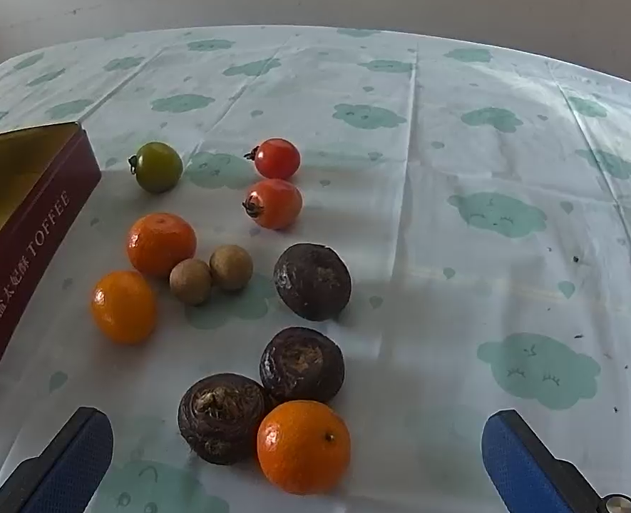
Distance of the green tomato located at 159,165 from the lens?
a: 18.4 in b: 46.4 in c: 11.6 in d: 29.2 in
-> c: 11.6 in
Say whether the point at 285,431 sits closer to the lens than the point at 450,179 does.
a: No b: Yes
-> b: Yes
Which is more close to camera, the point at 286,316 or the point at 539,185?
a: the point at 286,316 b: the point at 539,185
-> a: the point at 286,316
